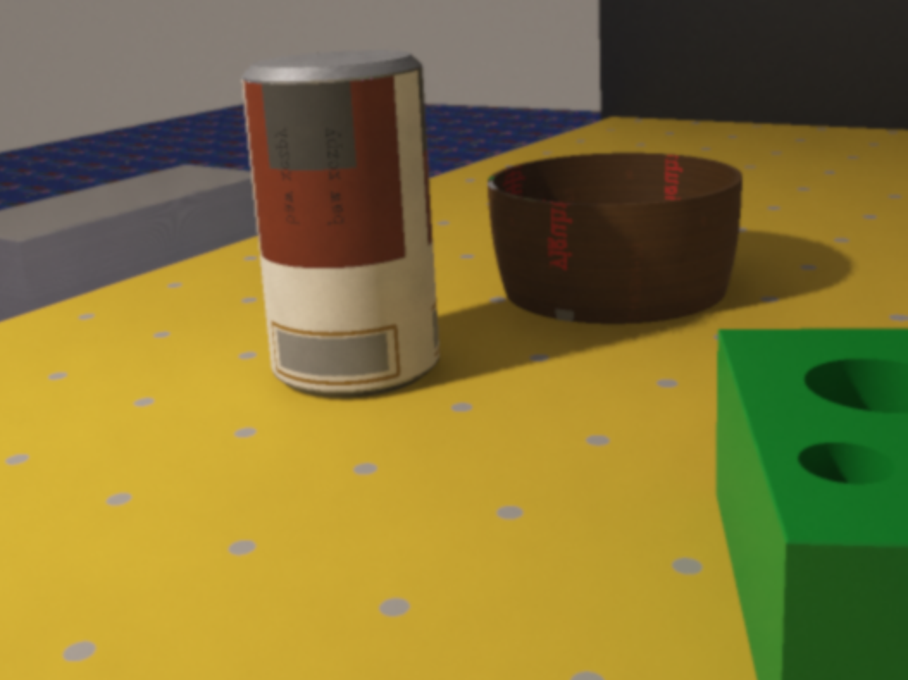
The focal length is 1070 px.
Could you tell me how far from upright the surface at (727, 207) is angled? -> 2°
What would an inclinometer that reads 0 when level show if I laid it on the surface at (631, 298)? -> 79°
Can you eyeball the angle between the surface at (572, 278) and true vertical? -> 8°
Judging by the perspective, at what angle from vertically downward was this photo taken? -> 70°
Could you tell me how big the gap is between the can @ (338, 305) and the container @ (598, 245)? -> 2 inches
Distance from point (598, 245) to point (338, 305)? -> 5 inches
